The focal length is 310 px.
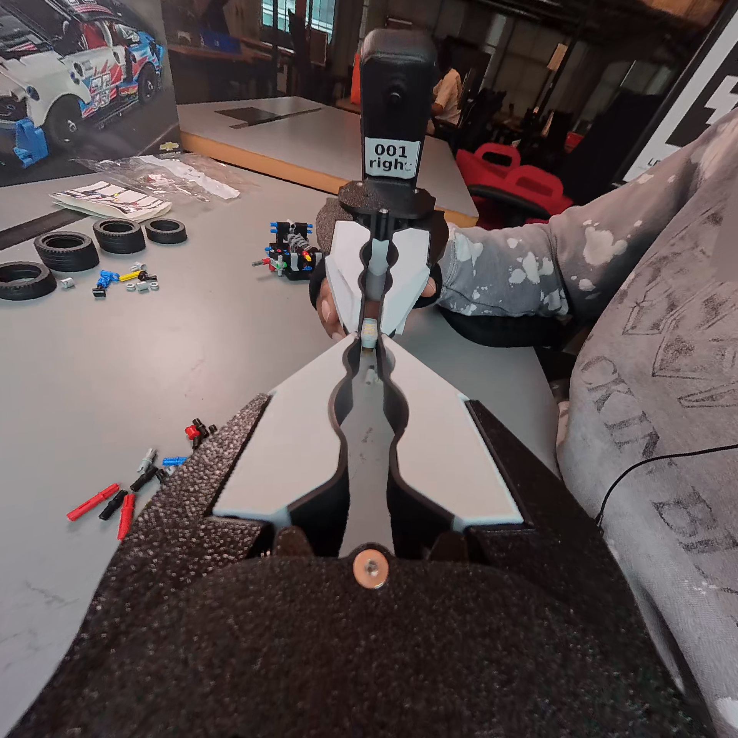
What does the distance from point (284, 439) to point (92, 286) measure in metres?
0.340

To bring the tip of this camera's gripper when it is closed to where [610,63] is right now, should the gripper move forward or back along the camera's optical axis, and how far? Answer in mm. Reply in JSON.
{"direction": "forward", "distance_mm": 3984}

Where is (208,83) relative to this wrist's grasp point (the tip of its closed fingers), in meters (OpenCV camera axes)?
(-1.384, -2.438, 2.512)

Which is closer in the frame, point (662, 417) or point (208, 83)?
point (662, 417)

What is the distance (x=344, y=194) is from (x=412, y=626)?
0.249 metres

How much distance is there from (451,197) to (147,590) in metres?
0.831

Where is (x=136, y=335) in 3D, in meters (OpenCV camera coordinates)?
(-0.201, -0.029, 0.268)

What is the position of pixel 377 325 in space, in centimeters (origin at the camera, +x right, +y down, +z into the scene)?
(0.5, -2.3, 16.6)

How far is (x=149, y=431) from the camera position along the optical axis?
0.211 m

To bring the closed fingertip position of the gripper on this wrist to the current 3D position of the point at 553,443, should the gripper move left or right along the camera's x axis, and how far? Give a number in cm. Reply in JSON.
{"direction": "right", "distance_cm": 17.0}

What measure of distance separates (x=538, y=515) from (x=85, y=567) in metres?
0.211

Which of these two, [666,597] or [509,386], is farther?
[509,386]

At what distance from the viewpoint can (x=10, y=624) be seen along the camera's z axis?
137 mm

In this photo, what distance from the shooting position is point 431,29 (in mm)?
4380

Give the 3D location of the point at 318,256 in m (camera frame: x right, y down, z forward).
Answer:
(-0.064, -0.142, 0.390)

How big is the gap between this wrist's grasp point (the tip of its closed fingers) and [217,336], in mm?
196

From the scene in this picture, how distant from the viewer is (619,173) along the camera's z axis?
2.044 ft

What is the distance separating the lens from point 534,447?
277mm

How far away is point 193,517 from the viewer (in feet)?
0.207

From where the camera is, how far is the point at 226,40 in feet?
8.764

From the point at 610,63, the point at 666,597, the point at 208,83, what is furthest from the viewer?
the point at 610,63

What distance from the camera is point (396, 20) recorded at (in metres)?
4.313

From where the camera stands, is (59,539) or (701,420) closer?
(59,539)

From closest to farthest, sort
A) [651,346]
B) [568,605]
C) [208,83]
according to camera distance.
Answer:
[568,605], [651,346], [208,83]

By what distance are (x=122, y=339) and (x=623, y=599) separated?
0.333m

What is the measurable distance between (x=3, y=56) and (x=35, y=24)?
5.5 cm

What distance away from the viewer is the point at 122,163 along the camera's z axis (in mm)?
469
